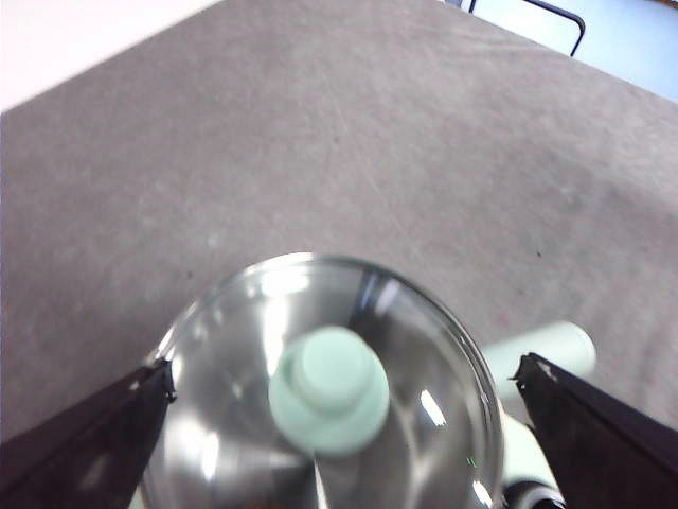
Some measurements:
what is distance of the object near (x=319, y=393) to the camera
0.181 m
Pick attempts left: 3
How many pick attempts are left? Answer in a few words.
3 pick attempts
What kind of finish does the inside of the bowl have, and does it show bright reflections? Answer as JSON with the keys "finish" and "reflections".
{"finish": "shiny", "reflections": true}
I'm wondering whether the object near (x=319, y=393) is less wide than 0.1 m.
Yes
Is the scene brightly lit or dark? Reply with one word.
Bright
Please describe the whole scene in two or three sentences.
A shiny metal bowl sits on a grey-brown surface with a pale green rounded object inside it. Another pale green object, shaped like a cylinder, lies beside the bowl on the right. Dark gripper fingers reach in from the lower left and lower right corners.
